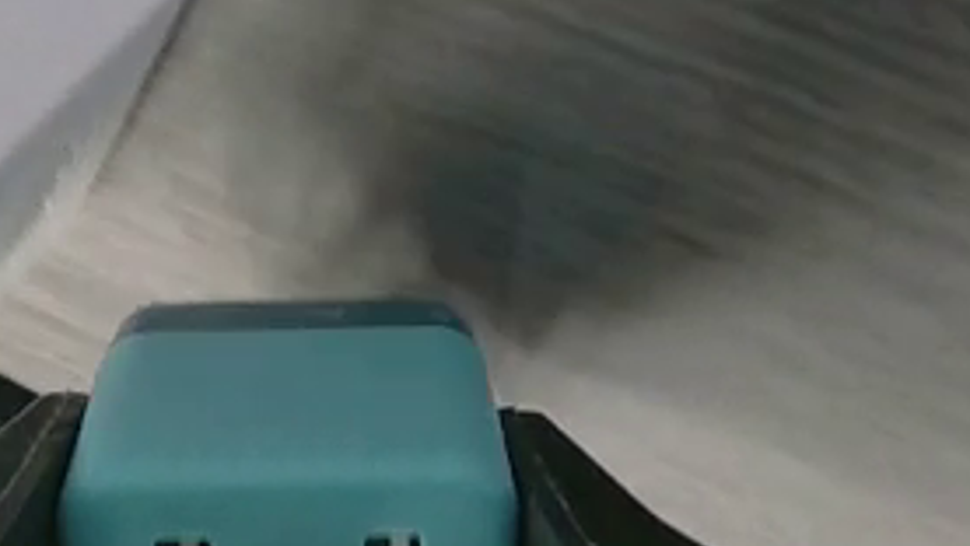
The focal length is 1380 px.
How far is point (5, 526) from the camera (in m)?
0.103
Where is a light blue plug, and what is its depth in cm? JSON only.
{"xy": [292, 505], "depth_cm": 11.6}
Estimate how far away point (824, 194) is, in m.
0.123
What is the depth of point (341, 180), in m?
0.156
